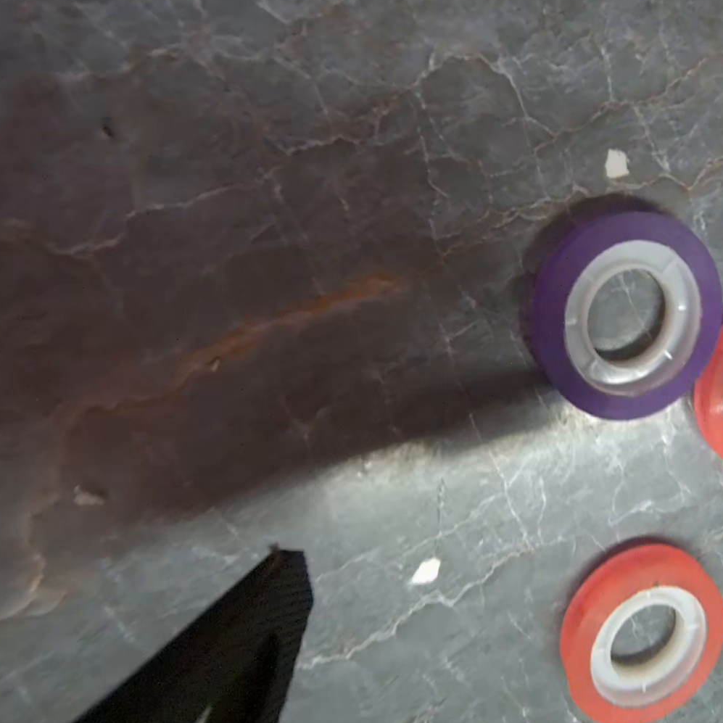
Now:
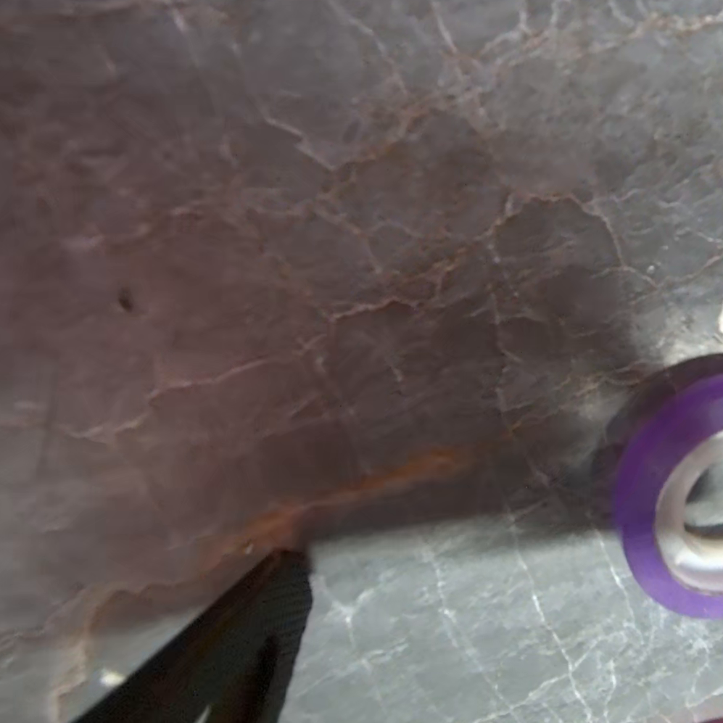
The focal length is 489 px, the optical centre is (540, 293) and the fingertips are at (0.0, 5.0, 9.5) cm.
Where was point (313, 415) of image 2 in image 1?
[272, 238]
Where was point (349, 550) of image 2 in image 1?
[305, 367]
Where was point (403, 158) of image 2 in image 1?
[344, 17]
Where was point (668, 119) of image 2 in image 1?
out of view
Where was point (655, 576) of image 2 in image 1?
[572, 384]
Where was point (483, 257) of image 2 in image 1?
[412, 103]
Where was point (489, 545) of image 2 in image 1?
[429, 365]
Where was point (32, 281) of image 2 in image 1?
[25, 108]
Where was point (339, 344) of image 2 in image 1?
[294, 175]
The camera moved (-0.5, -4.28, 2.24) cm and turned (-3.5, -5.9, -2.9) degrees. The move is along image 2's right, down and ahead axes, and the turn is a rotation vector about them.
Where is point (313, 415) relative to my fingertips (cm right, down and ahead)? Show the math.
Match in image 1: (272, 238)
Lens distortion: small
With the camera's turn undone = (272, 238) rotated by (3.5, 5.9, 2.9) degrees = (336, 199)
Shift in y = 199 − 415 = -216 px
Pixels from centre = 199 − 293 = -94 px
Depth = (focal length × move down − pixels from centre × move ahead) / shift = (489 × (-4.28) − (-94) × 2.24) / (-216) = (-2092.92 − (-210.56)) / (-216) = -1882.36 / (-216) = 8.7 cm
Right of the camera ≈ -4.0 cm
Down from the camera ≈ 2.0 cm
From the fingertips = (right, down, depth) − fingertips = (-4.0, 2.0, 8.7) − (0.0, 5.0, 9.5) = (-4.0, -3.0, -0.8) cm
Is that point where the fingertips would close? no
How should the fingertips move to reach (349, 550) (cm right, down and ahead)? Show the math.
Match in image 1: (305, 367)
Lens distortion: small
With the camera's turn undone = (305, 367) rotated by (3.5, 5.9, 2.9) degrees = (363, 324)
Shift in y = 324 − 550 = -226 px
Pixels from centre = 324 − 293 = 31 px
Depth = (focal length × move down − pixels from centre × move ahead) / shift = (489 × (-4.28) − 31 × 2.24) / (-226) = (-2092.92 − 69.44) / (-226) = -2162.36 / (-226) = 9.6 cm
Right of the camera ≈ -3.8 cm
Down from the camera ≈ 4.7 cm
From the fingertips = (right, down, depth) − fingertips = (-3.8, 4.7, 9.6) − (0.0, 5.0, 9.5) = (-3.8, -0.3, 0.1) cm
Is that point where the fingertips would close? maybe
